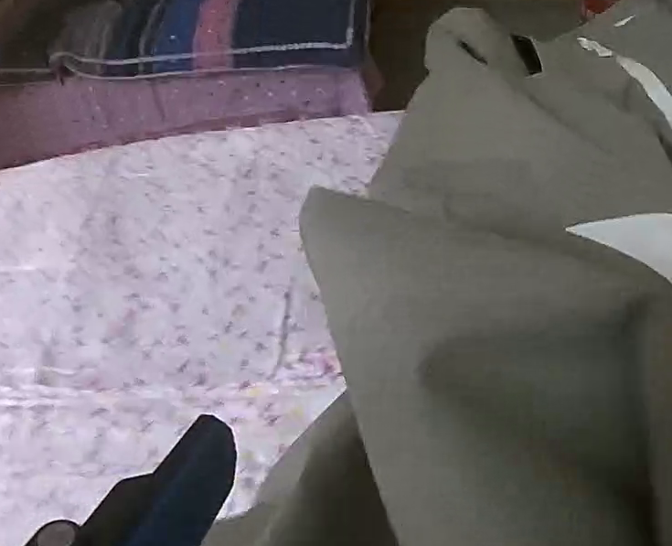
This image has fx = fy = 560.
Q1. Does the spot at <240, 177> or the spot at <76, 408> sit farther from the camera? Answer in a sentence.
A1. I'd go with the spot at <240, 177>.

Q2. Find the depth of the spot at <133, 297>. Tell me briefly.
A2. Approximately 26.8 cm.

Q3. Which of the two, the spot at <283, 317> or the spot at <133, 183>, is further from the camera? Answer in a sentence.
A3. The spot at <133, 183> is the farther one.

Q4. Based on this photo, what's the distance between the spot at <240, 177> and the spot at <283, 317>? Answer in a sentence.
A4. They're about 10.4 cm apart.

Q5. what is distance of the spot at <33, 518> to the camera
Tell me briefly.
A5. Somewhere near 19.8 cm.

Q6. Camera-to-spot at <266, 43> range? Tell me briefly.
A6. 102.1 cm, roughly.

Q7. Give the 3D distance separating the spot at <266, 43> and the spot at <76, 408>. Answer in a sentence.
A7. I get 93.2 cm.

